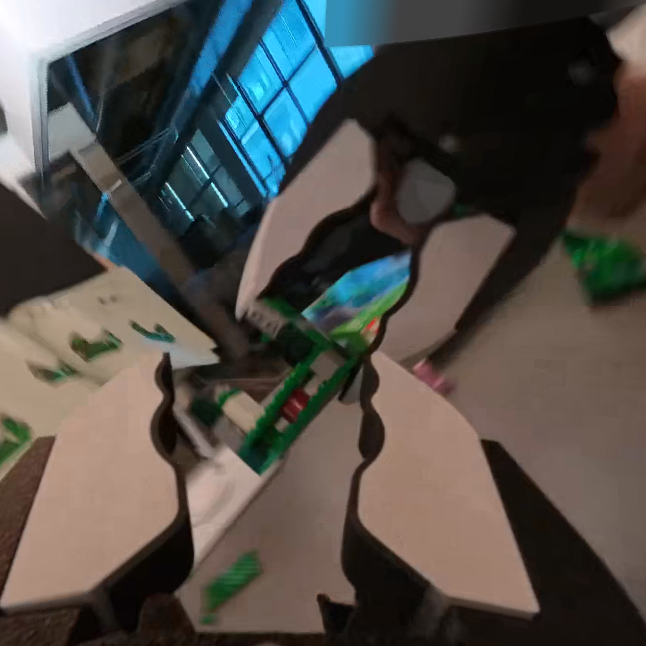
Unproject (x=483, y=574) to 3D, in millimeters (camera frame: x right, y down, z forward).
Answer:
(25, 40, 63)

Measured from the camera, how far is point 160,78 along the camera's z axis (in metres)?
4.89

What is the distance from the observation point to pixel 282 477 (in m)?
0.48

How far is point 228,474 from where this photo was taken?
1.795 ft

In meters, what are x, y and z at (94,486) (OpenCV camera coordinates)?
(-0.044, 0.031, 0.069)

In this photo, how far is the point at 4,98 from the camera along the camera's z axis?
287.9cm

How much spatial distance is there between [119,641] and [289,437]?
13.3 centimetres

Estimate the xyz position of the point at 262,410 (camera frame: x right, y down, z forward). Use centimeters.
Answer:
(-3.1, 4.4, 19.3)

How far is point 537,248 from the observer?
16.8 centimetres

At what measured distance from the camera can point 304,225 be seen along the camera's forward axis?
0.18m

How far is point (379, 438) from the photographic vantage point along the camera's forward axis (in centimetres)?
9.2

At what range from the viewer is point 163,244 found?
3.93m

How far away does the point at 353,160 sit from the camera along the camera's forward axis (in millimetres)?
178

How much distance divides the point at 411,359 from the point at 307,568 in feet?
0.83
